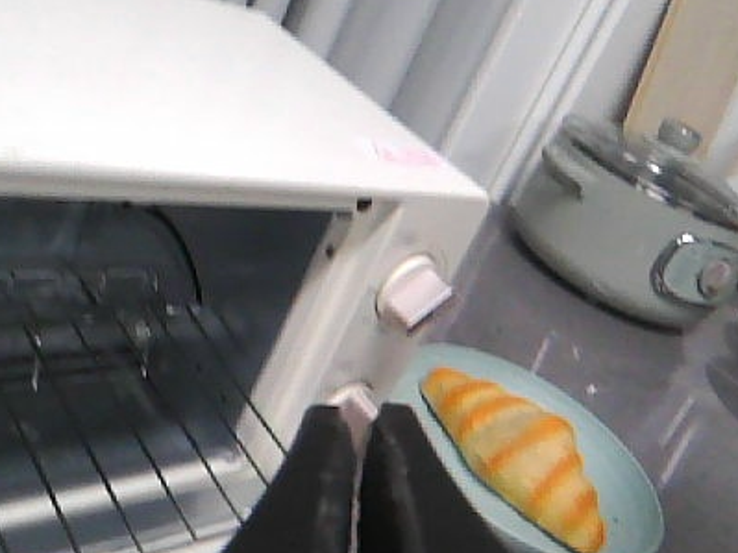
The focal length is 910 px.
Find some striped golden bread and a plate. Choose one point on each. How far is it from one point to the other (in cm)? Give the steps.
Striped golden bread: pixel (516, 444), depth ≈ 57.2 cm
Plate: pixel (631, 509), depth ≈ 61.8 cm
Gap across the image ≈ 10.1 cm
Depth gap = 61.8 - 57.2 = 4.6 cm
Total distance = sqrt(gap across the image^2 + depth gap^2) = sqrt(10.1^2 + 4.6^2) = 11.1 cm
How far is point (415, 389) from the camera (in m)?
0.62
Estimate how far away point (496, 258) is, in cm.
92.0
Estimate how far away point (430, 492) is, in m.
0.09
